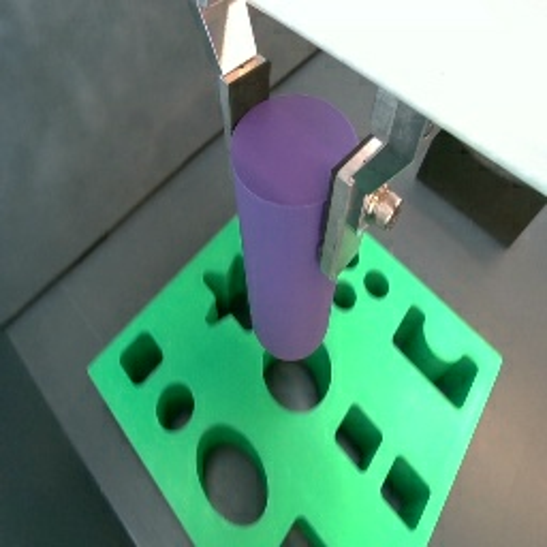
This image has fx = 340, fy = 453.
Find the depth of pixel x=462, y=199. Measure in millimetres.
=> 384 millimetres
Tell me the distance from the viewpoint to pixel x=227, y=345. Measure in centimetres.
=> 25.9 centimetres
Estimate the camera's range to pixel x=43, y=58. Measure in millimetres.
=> 305 millimetres
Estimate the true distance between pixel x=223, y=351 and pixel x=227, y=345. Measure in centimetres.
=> 0.5 centimetres
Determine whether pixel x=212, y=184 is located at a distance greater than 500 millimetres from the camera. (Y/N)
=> N
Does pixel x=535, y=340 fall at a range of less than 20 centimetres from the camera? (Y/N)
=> N
